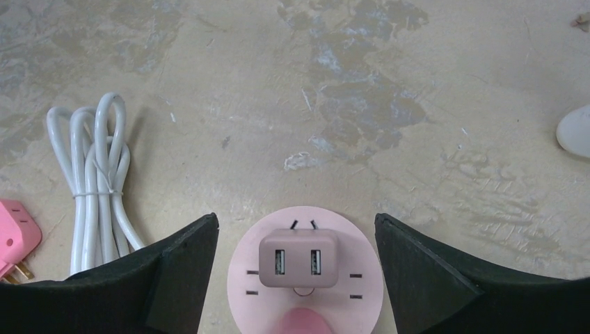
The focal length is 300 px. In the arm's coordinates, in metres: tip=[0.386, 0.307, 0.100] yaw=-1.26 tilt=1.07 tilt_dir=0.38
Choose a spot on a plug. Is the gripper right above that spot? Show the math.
Plug: pixel (19, 229)
Where the gripper would land: (301, 227)
Error right in the picture ≈ -0.227 m
Error up in the picture ≈ 0.003 m
Picture right, in the arm's axes = (cos(yaw), sin(yaw)) = (cos(-1.26), sin(-1.26)) = (0.306, -0.952)
Picture up, in the arm's axes = (-sin(yaw), cos(yaw)) = (0.952, 0.306)
Move = error right × picture right + error up × picture up = -0.227 × (0.306, -0.952) + 0.003 × (0.952, 0.306) = (-0.067, 0.217) m
Goal = tip + move = (0.386, 0.307) + (-0.067, 0.217) = (0.319, 0.524) m
Length of the move = √((-0.067)² + 0.217²) = 0.227 m
Lined up (within 0.02 m)? 0.227 ≥ 0.02, so no
